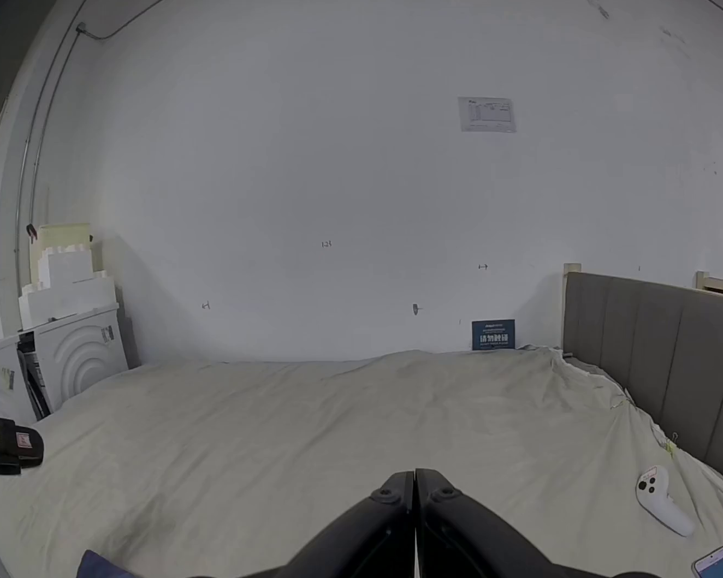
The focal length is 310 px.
Give the depth of the point at (473, 168) relative to the camera.
111.0 cm
Camera distance of the point at (647, 415)?
39.7 cm
Is the point at (627, 407) at a shallower depth than the point at (190, 279)?
Yes
Tell me the distance from the viewpoint to the point at (548, 234).
106.6 cm
Looking at this photo, is the point at (213, 136) or the point at (576, 228) farther from where the picture was taken?
The point at (213, 136)
Tell me the distance between the point at (548, 234) and the point at (473, 168).
39.5 cm
